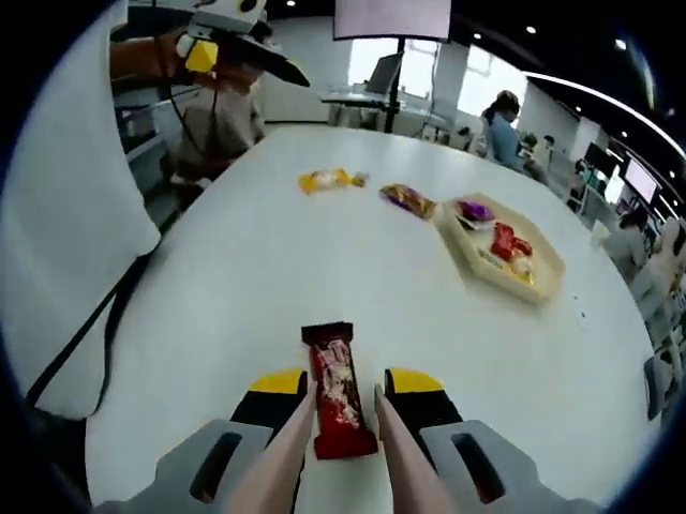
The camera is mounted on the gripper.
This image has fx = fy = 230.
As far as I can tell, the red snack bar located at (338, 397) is 121 mm from the camera.
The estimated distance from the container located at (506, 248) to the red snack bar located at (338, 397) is 272 mm.
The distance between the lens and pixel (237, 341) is 150 mm.
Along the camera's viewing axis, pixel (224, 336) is 150 mm out.
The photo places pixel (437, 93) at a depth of 3354 mm.
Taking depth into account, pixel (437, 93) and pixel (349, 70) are 1817 mm apart.
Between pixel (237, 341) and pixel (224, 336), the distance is 12 mm.
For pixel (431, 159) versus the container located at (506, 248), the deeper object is pixel (431, 159).
